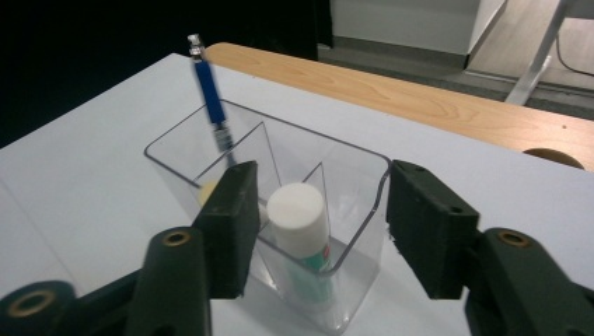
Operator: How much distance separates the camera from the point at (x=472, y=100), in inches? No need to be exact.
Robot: 14
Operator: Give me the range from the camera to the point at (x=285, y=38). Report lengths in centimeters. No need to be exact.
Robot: 143
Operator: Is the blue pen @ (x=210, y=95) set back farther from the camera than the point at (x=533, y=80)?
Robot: No.
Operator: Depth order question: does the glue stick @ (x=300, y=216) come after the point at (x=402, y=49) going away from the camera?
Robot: No.
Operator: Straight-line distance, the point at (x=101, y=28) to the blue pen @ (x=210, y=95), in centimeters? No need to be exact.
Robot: 91
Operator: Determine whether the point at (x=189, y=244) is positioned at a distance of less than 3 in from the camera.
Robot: Yes.
